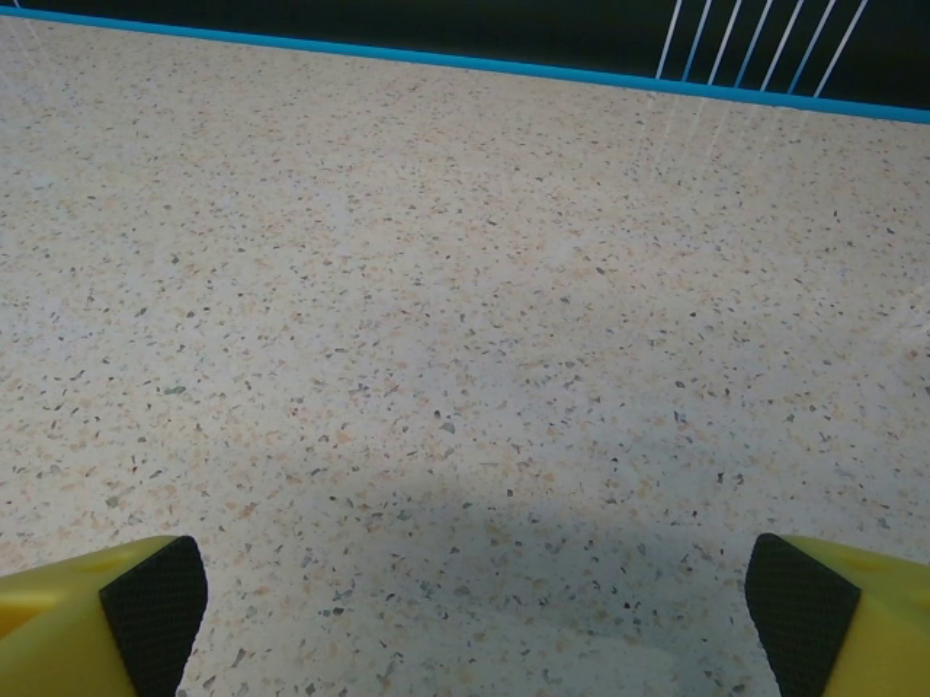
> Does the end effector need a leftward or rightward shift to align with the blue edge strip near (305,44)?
Left
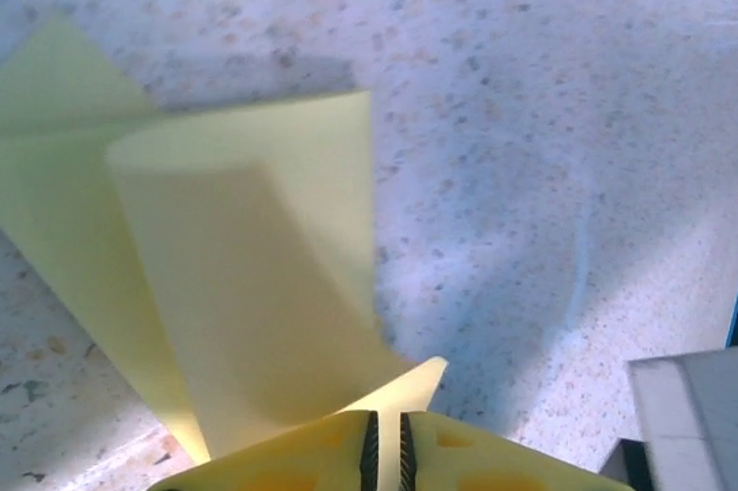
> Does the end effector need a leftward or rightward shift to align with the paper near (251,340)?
Left
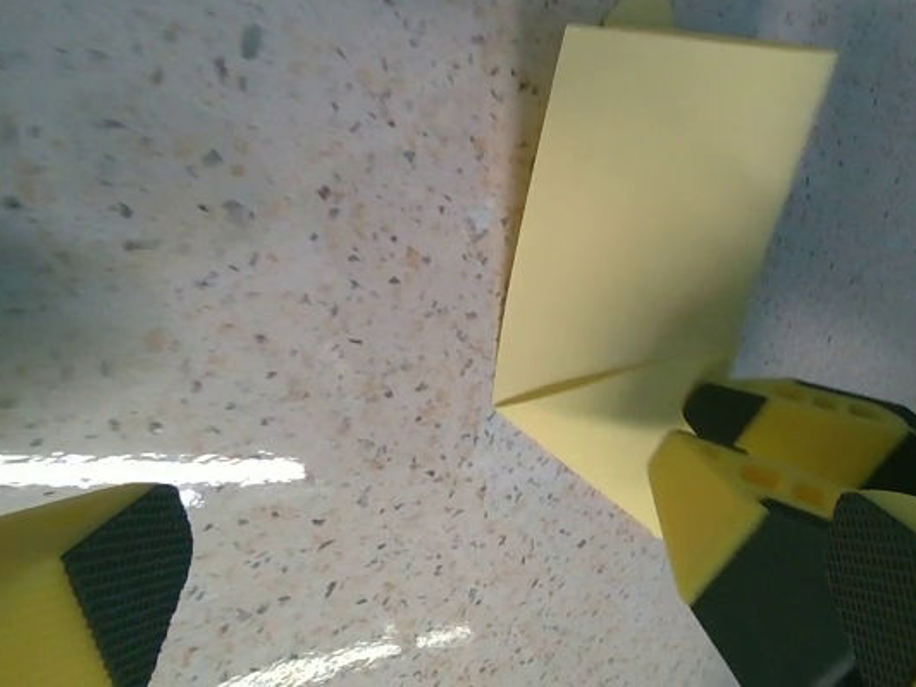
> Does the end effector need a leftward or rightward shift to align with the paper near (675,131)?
Right
